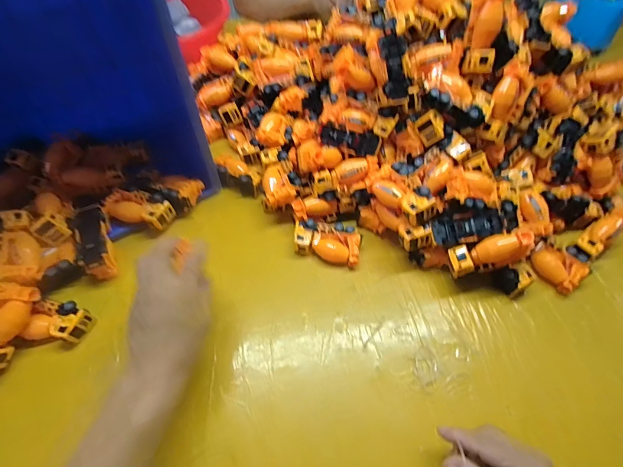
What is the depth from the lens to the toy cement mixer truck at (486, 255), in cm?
46.5
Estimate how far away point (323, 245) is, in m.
0.509
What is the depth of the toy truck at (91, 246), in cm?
50.3
